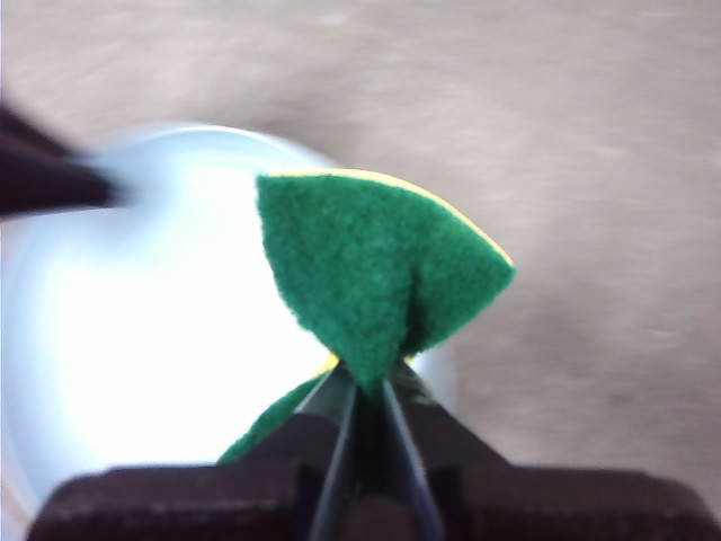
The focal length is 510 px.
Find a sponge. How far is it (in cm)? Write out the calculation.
Pixel: (372, 265)
Endpoints: (291, 176), (448, 336)
Apparent size = √((448 - 291)² + (336 - 176)²) = 224 px
Real size ≈ 5.6 cm
Distance from the camera = focal length × real size / apparent size = 510 × 5.6 / 224 = 12.8 cm
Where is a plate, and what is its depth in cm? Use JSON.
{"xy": [145, 327], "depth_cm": 27.2}
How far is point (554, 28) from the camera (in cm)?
38.9
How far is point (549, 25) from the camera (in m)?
0.39
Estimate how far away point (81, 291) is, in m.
0.28
